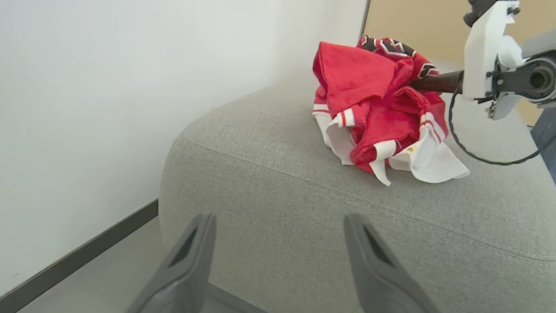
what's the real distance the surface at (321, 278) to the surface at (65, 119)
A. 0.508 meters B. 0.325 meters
A
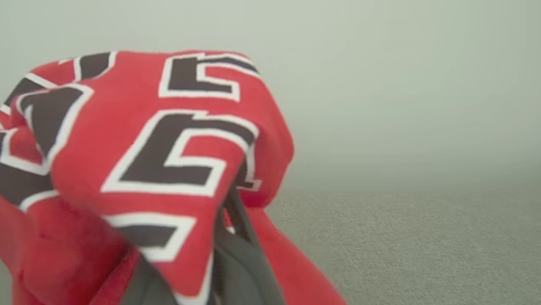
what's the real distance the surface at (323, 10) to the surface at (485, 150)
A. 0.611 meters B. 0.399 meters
B
